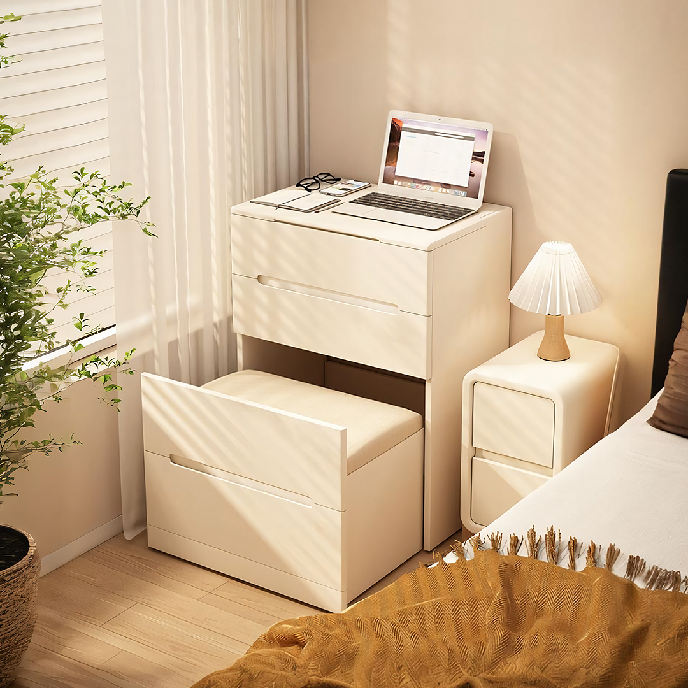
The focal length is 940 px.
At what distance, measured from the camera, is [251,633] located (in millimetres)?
2305

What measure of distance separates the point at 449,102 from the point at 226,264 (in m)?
0.81

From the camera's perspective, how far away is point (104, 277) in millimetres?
2672

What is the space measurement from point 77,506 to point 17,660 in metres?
0.55

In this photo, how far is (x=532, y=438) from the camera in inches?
94.0

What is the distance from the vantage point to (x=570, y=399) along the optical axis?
7.67 feet

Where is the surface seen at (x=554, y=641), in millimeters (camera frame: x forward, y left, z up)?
(1449, -324, -458)

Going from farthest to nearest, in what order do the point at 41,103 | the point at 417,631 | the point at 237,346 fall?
the point at 237,346, the point at 41,103, the point at 417,631

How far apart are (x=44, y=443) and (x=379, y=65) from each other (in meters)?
1.50

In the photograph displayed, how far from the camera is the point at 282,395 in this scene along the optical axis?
8.45ft

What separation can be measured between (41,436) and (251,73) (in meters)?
1.20

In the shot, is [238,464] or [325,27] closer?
[238,464]

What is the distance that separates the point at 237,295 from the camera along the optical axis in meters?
2.73

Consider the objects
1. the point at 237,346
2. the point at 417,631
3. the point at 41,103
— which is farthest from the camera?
the point at 237,346

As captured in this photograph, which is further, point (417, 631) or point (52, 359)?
point (52, 359)

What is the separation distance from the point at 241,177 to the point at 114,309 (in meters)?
0.58

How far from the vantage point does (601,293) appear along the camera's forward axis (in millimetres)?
2627

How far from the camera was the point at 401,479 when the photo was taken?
247cm

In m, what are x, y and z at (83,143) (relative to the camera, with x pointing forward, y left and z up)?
(2.50, 0.69, 0.53)

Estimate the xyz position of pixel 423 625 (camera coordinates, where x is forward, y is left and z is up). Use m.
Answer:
(1.50, -0.13, -0.45)

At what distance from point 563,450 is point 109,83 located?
1461mm

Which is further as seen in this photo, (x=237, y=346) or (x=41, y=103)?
(x=237, y=346)

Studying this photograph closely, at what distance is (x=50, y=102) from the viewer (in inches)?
94.2
